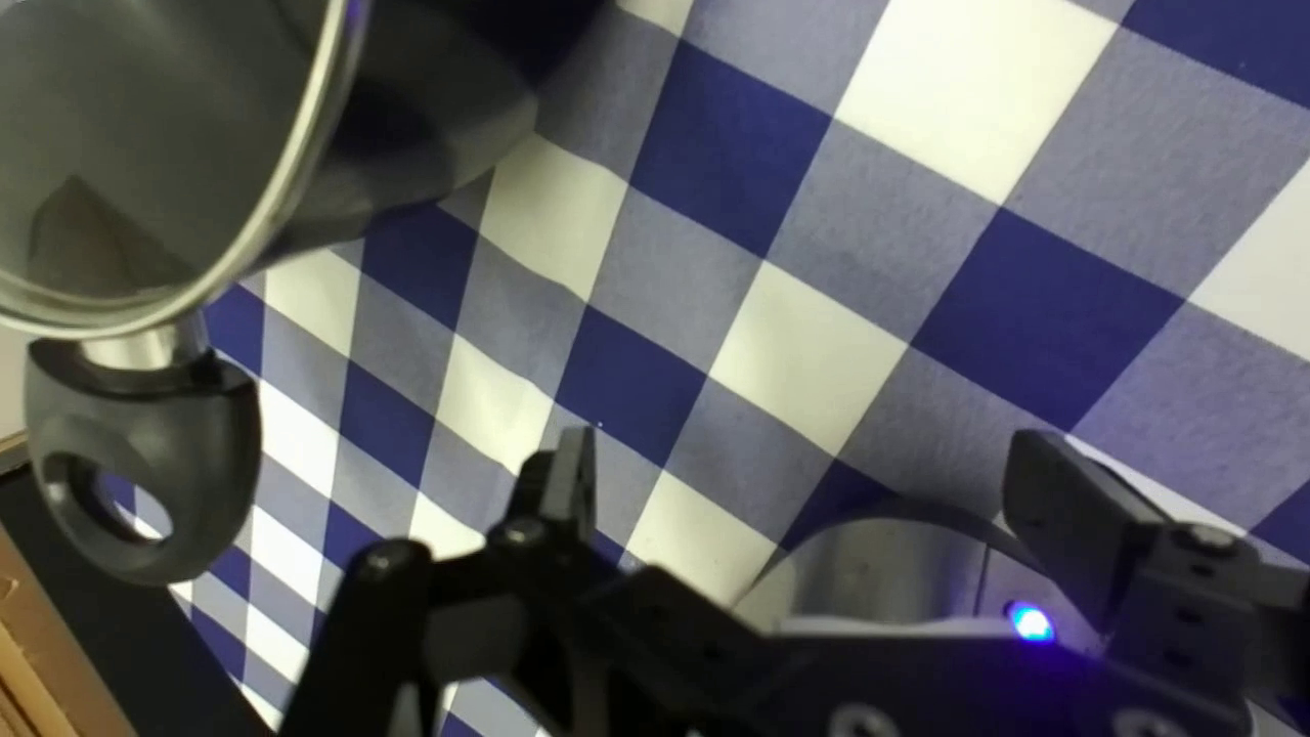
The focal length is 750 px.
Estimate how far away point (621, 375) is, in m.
0.237
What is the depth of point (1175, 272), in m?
0.160
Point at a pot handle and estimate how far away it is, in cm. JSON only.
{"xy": [157, 428], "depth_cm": 16.8}
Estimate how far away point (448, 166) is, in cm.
17.1
